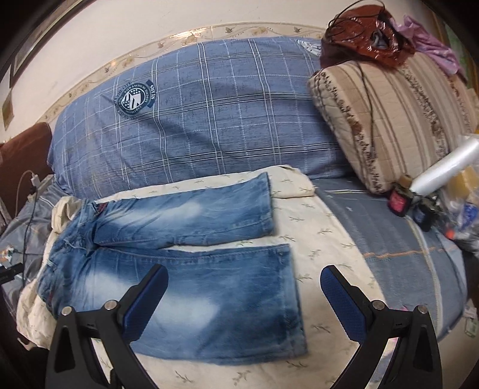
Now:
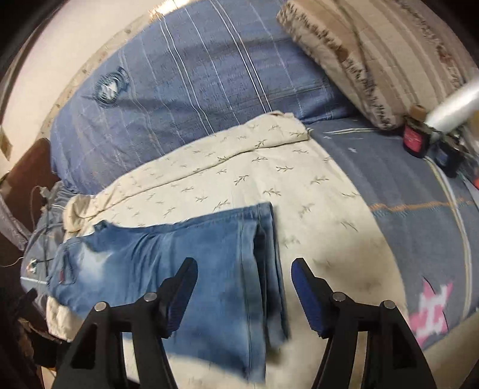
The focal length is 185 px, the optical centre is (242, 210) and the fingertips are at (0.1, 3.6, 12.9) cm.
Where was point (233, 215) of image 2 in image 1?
[259, 251]
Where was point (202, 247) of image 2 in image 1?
[220, 273]
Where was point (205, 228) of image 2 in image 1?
[229, 258]
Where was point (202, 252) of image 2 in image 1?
[217, 278]
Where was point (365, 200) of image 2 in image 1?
[359, 250]
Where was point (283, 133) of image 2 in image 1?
[294, 187]
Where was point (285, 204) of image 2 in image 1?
[298, 248]
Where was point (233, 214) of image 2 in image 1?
[259, 250]
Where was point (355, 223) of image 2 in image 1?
[352, 266]
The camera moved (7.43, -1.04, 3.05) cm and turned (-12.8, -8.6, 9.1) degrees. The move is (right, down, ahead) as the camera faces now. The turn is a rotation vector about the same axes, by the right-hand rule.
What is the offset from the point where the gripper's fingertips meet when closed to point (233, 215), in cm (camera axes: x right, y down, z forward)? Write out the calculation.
In image 1: (259, 251)
Lens distortion: small
Without the rotation = (259, 251) rotated by (12.8, 8.6, -9.1) degrees = (290, 204)
Disparity in x = 290 - 233 = 57 px
Pixels from centre = 290 - 242 = 48 px
Depth = (focal length × move right - pixels from centre × move ahead) / disparity = (185 × 7.43 - 48 × 3.05) / 57 = (1374.55 - 146.4) / 57 = 1228.15 / 57 = 21.5 cm
Right of the camera = (x - centre x) × depth / focal length = (233 - 242) × 21.5 / 185 = -1.0 cm
Down from the camera = (y - centre y) × depth / focal length = (215 - 210) × 21.5 / 185 = 0.6 cm
Offset = (right, down, depth) - fingertips = (-1.0, 0.6, 21.5) - (0.1, 3.6, 12.9) = (-1.1, -3.0, 8.6) cm
Between the fingers? no
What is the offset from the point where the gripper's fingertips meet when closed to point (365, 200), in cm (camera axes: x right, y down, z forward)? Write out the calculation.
In image 1: (359, 250)
Lens distortion: too large to triangulate
Depth by eye ≈ 19.3 cm
Right of the camera ≈ 15.2 cm
Down from the camera ≈ -1.2 cm
Offset = (right, down, depth) - fingertips = (15.2, -1.2, 19.3) - (0.1, 3.6, 12.9) = (15.1, -4.8, 6.4) cm
Between the fingers? no
